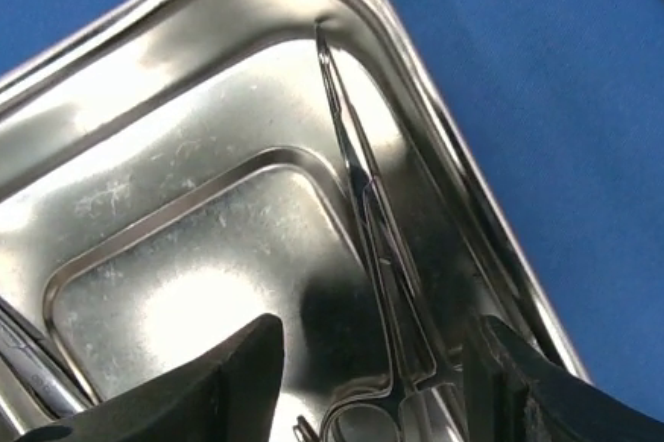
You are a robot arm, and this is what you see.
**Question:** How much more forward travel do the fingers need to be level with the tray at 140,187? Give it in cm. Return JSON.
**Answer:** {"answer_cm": 4.0}

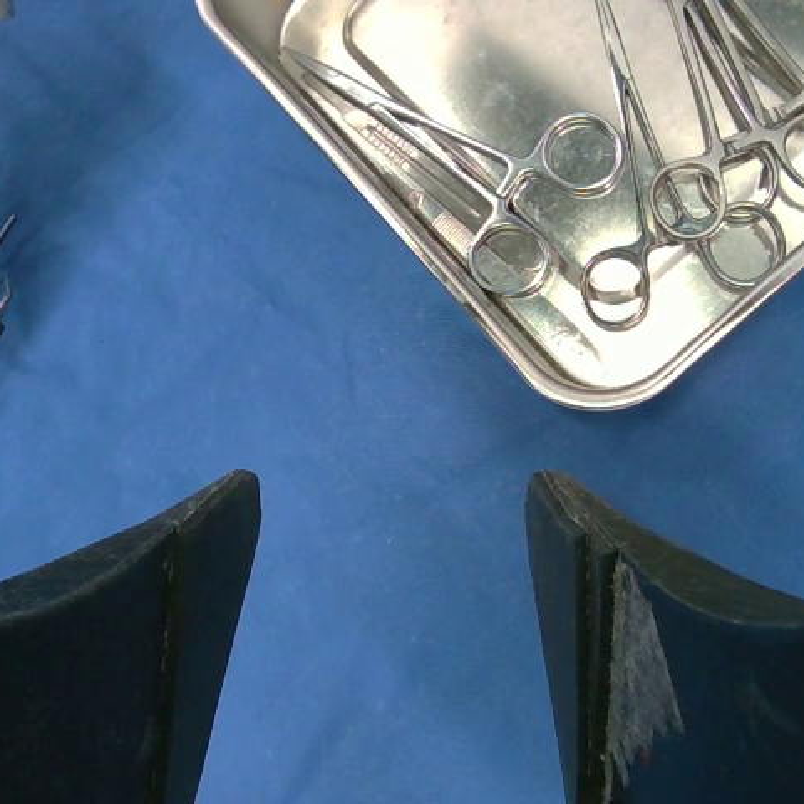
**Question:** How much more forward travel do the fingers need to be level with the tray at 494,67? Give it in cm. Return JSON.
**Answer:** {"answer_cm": 17.9}

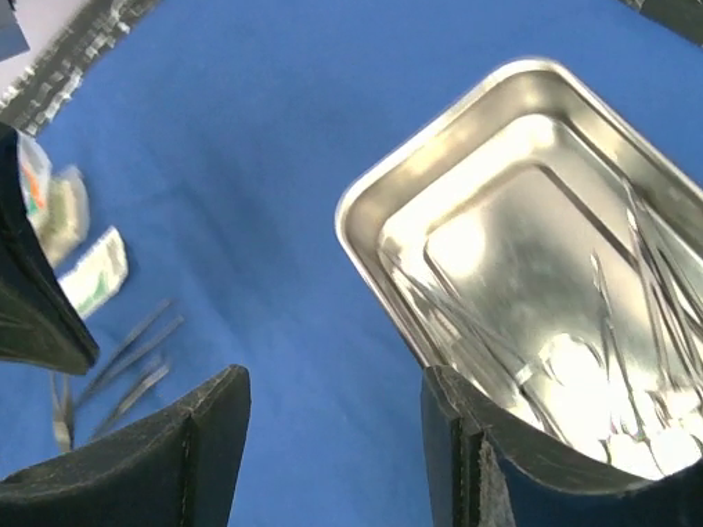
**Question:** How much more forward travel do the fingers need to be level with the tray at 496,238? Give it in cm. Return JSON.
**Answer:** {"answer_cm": 16.5}

